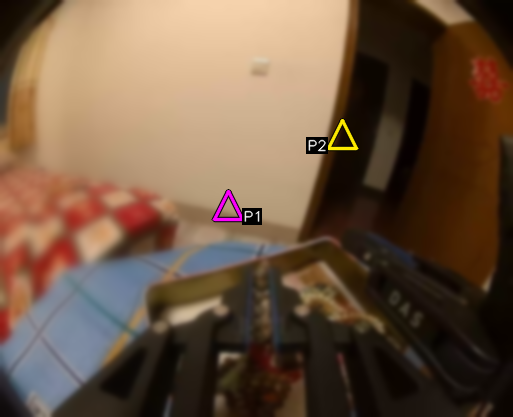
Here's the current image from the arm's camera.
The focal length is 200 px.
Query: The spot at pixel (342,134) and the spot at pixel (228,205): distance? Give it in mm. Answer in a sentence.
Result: distance from the spot at pixel (342,134) to the spot at pixel (228,205) is roughly 1987 mm
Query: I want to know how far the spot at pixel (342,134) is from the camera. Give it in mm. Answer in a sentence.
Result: From the viewpoint of this photo, the spot at pixel (342,134) is 2320 mm away.
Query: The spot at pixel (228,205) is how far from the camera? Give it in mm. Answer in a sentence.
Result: The spot at pixel (228,205) has a depth from the camera of 1302 mm.
